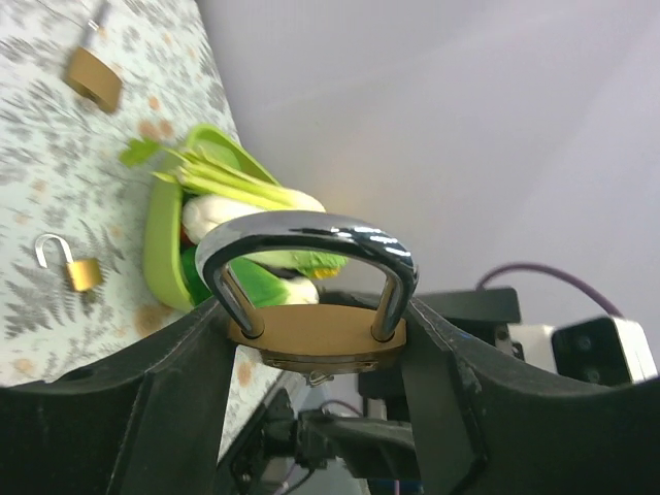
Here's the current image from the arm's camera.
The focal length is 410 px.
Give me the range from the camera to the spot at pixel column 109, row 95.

The distance between the lens and the spot at pixel column 109, row 95 is 0.497 m.

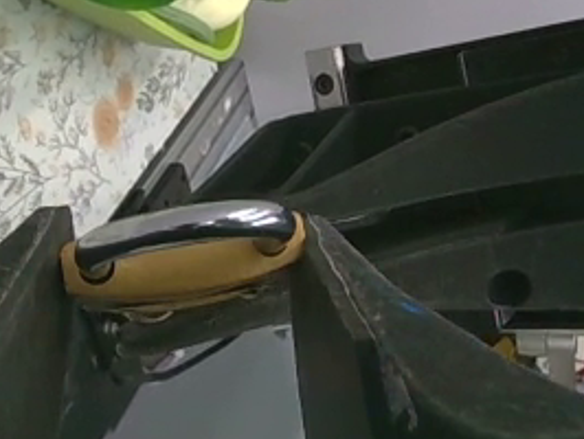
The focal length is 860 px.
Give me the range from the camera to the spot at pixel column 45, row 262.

The distance between the lens and the spot at pixel column 45, row 262 is 0.115 m.

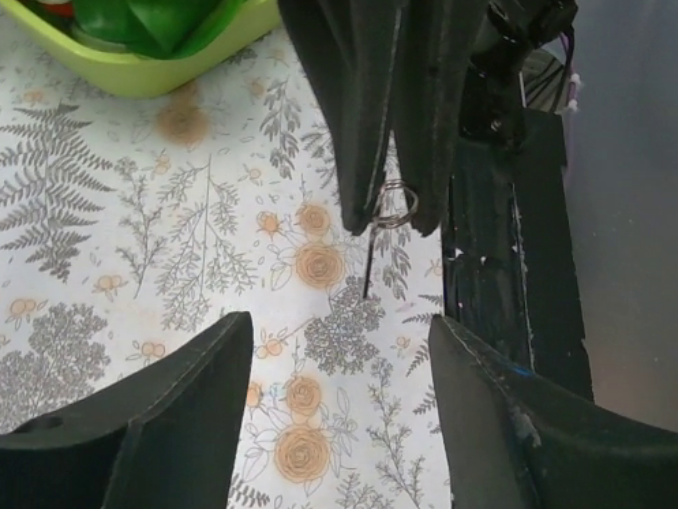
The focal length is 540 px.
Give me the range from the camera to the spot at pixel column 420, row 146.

The distance between the lens and the spot at pixel column 420, row 146 is 0.127 m.

